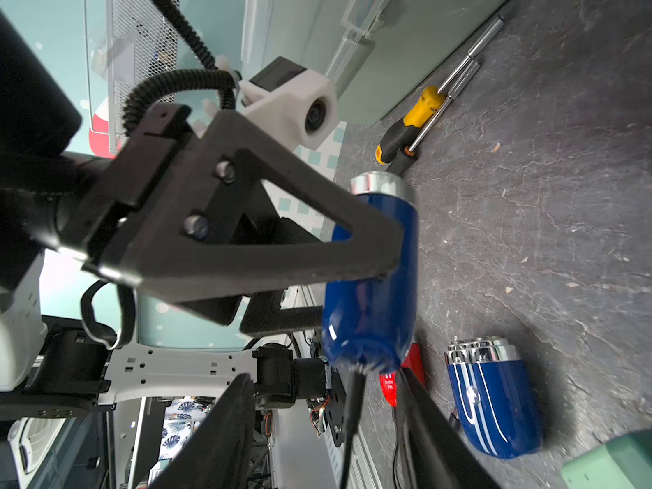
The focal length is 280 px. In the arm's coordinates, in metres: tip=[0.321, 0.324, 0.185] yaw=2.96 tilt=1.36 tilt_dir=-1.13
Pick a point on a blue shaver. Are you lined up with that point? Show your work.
Blue shaver: pixel (377, 325)
Going straight down, the gripper lands at: (622, 395)
Offset right in the picture ≈ 0.020 m, after correcting for the viewing angle (in raw pixels, the point is left of the landing spot)
Offset up in the picture ≈ 0.020 m
Picture right, in the arm's axes = (cos(yaw), sin(yaw)) = (cos(2.96), sin(2.96)) = (-0.984, 0.181)
Picture up, in the arm's axes = (-sin(yaw), cos(yaw)) = (-0.181, -0.984)
Move = offset right × picture right + offset up × picture up = 0.020 × (-0.984, 0.181) + 0.020 × (-0.181, -0.984) = (-0.023, -0.016) m
New position = tip + move = (0.321, 0.324) + (-0.023, -0.016) = (0.298, 0.308) m
Length of the move = √((-0.023)² + (-0.016)²) = 0.028 m
Lined up (within 0.02 m)? 0.028 ≥ 0.02, so no
